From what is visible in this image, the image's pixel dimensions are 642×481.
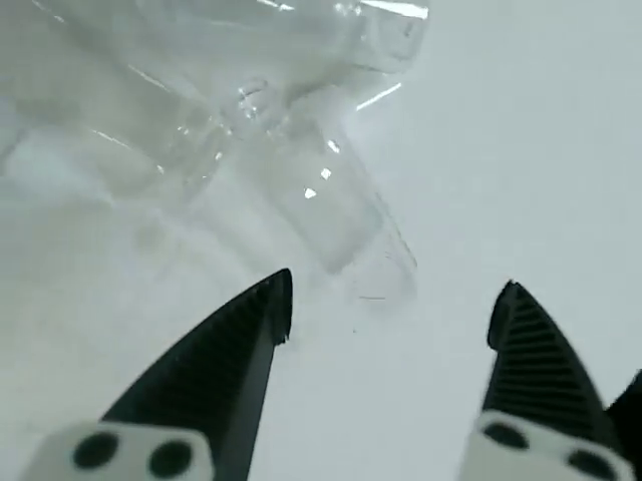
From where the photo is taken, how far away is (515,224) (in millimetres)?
246

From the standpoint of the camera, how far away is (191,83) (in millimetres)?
172

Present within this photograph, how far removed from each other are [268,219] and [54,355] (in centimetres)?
10.3

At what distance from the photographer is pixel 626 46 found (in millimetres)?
241

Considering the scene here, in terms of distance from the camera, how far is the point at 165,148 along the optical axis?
0.18 meters

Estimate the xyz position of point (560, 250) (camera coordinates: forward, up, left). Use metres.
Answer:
(0.262, -0.005, -0.132)

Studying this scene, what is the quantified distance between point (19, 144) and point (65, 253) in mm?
42

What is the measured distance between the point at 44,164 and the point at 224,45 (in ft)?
0.26

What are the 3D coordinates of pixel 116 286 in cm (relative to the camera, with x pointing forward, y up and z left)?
(18.5, -1.8, 8.7)

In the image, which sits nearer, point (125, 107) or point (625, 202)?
point (125, 107)

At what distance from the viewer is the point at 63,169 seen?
167 millimetres

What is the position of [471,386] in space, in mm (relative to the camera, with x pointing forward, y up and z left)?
(263, -84, -82)

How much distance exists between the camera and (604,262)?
0.906ft

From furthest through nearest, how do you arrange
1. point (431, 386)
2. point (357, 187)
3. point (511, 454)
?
1. point (431, 386)
2. point (357, 187)
3. point (511, 454)

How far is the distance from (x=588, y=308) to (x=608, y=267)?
0.03m

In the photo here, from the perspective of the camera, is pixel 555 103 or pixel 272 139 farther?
pixel 555 103

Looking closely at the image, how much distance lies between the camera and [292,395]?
226 mm

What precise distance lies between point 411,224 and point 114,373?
0.494ft

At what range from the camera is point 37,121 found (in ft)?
0.53

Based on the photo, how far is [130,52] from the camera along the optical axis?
6.42 inches

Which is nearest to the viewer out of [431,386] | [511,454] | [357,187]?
[511,454]

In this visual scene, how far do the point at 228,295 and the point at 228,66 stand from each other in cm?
9.6

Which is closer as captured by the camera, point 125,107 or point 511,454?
point 511,454
